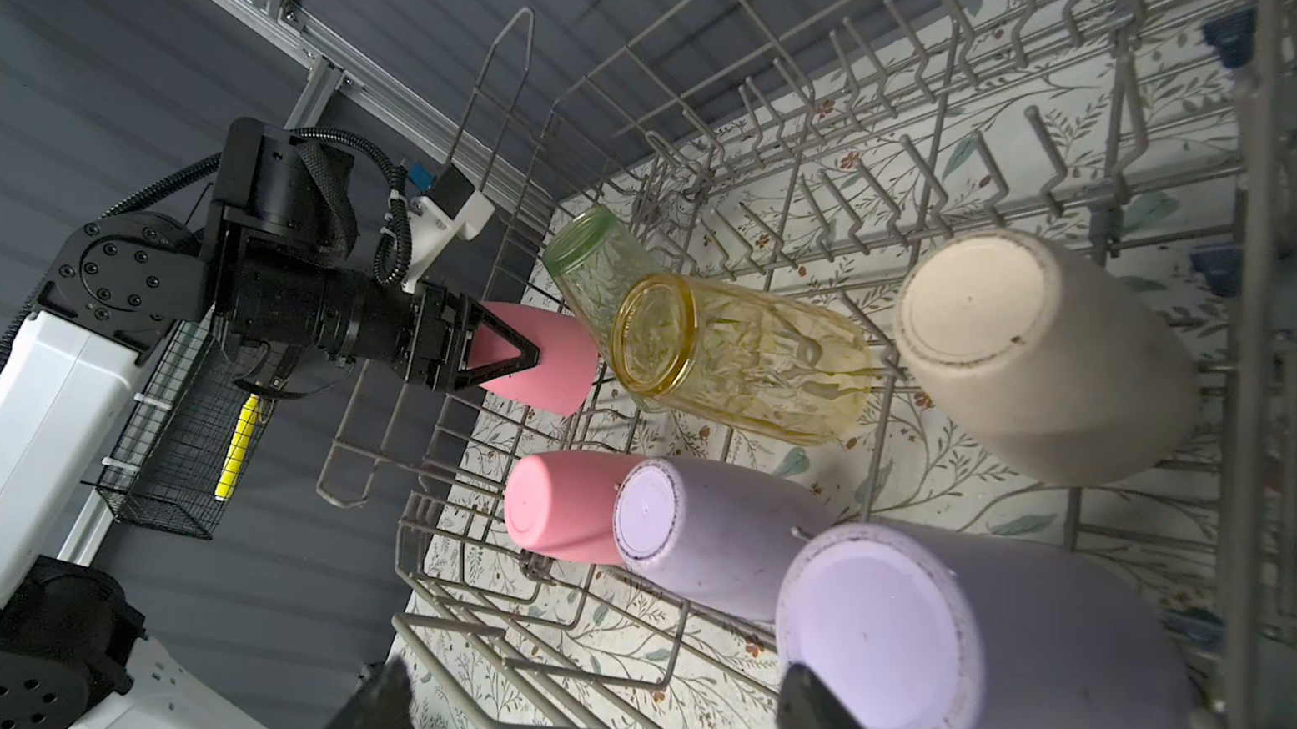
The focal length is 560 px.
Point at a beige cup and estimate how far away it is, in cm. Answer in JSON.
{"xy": [1036, 349], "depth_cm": 17.1}
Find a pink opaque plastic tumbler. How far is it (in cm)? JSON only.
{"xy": [564, 484], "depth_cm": 36.3}
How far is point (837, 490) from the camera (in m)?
0.36
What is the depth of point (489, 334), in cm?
42.0
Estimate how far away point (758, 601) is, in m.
0.27
